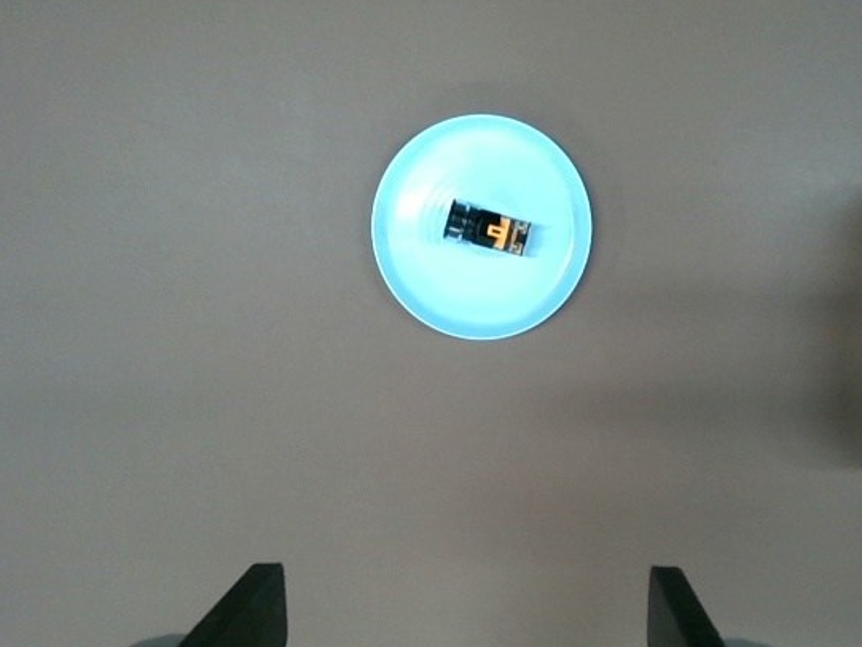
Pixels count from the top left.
The light blue plate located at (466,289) lies to the gripper's left.
